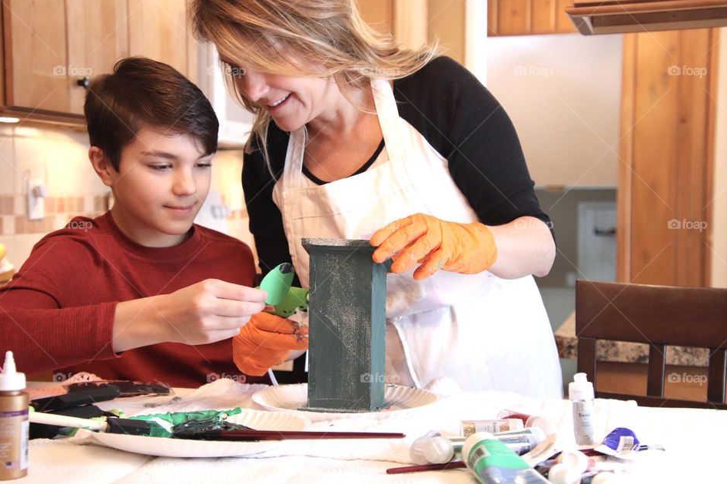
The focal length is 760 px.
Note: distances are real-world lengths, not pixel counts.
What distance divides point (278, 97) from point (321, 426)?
1.78ft

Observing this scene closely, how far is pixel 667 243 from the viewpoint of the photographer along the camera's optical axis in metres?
3.27

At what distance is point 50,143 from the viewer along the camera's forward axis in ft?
7.66

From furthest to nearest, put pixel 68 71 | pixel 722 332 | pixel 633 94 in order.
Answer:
pixel 633 94 > pixel 68 71 > pixel 722 332

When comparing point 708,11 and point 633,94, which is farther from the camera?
point 633,94

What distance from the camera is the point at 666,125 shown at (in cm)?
326

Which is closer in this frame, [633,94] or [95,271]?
[95,271]

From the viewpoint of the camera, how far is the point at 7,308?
3.85 ft

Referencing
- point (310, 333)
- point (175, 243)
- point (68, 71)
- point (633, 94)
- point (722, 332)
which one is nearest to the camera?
point (310, 333)

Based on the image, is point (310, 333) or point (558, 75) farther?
point (558, 75)

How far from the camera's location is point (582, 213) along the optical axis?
12.3 feet

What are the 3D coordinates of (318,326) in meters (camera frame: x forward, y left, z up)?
(1.04, 0.06, -0.12)

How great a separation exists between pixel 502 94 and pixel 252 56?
2588mm

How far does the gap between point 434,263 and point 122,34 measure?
1.63m

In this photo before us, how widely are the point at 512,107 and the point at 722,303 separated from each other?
95.2 inches

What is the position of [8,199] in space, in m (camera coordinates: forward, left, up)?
(2.14, 1.00, 0.12)

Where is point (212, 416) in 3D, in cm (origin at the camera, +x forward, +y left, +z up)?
(90, 18, -21)

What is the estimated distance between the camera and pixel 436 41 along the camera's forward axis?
4.47 ft

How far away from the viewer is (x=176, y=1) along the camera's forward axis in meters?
2.57

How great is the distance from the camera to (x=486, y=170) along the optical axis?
4.10ft

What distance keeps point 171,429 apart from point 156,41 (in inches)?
74.5

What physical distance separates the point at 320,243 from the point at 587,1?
106cm

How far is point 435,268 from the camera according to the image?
42.4 inches
